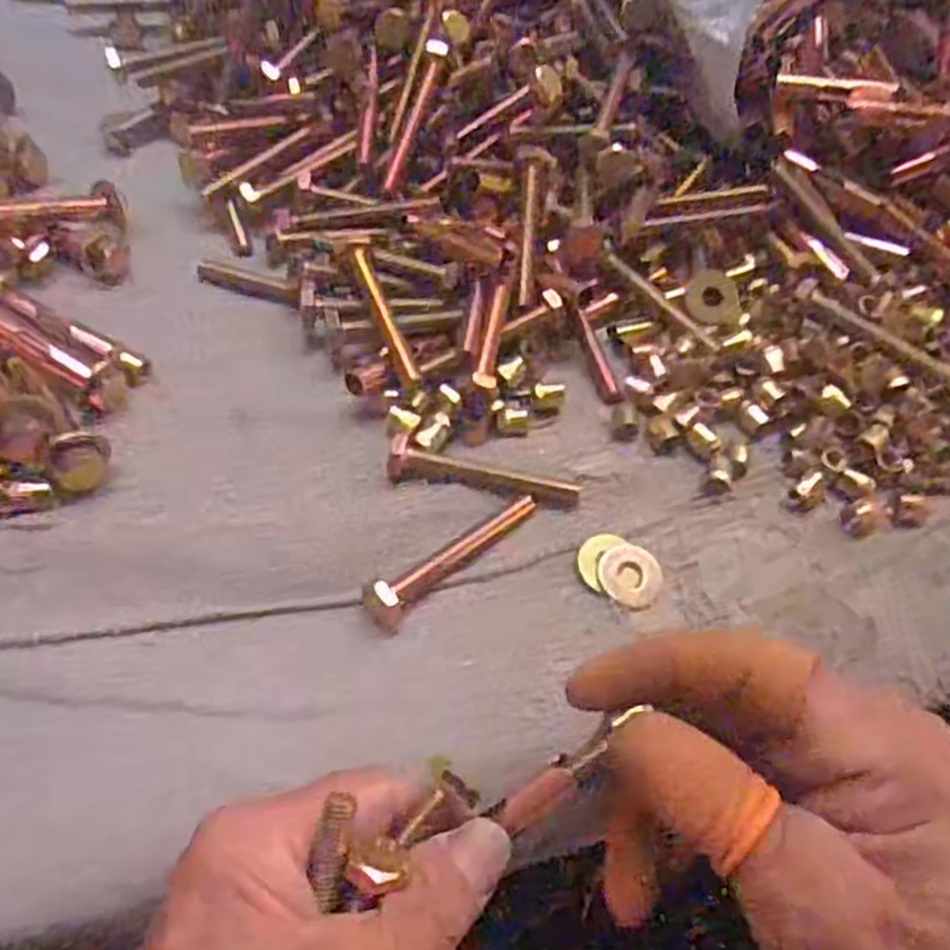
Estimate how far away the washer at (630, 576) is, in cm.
26.9
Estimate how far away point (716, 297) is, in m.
0.326
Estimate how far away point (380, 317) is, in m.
0.291
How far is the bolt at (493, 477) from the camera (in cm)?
28.0
